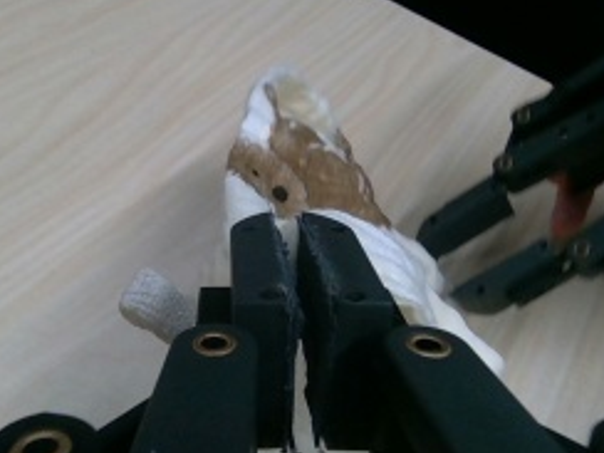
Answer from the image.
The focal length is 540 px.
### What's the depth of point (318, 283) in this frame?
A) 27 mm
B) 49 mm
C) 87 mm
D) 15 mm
C) 87 mm

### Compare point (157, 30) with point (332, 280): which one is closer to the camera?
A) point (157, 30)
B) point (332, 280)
B) point (332, 280)

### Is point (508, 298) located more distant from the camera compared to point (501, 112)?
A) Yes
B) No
B) No

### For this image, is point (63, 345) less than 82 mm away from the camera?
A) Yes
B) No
B) No

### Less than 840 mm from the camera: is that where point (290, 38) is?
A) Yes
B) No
A) Yes

